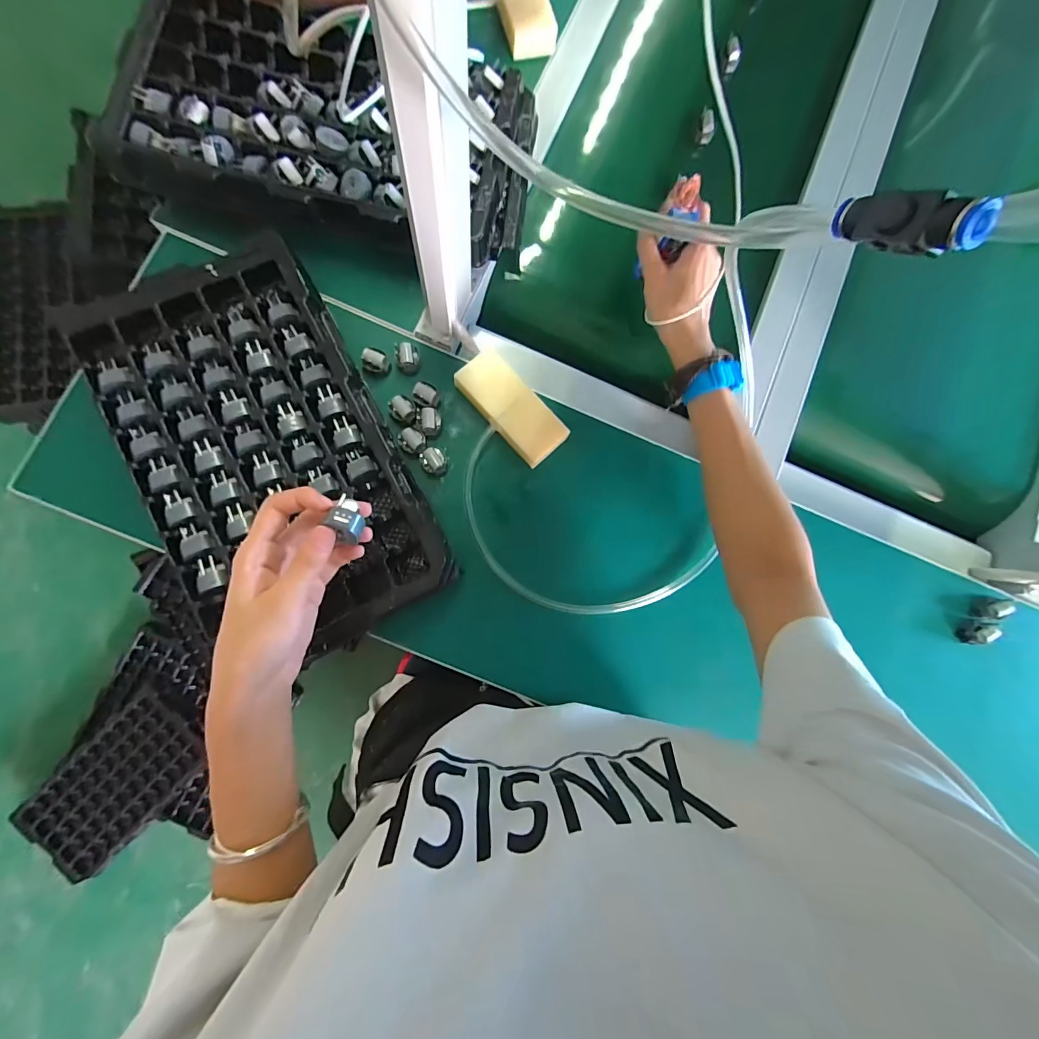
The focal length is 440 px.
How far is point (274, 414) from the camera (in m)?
0.367
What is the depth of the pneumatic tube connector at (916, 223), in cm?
15.3
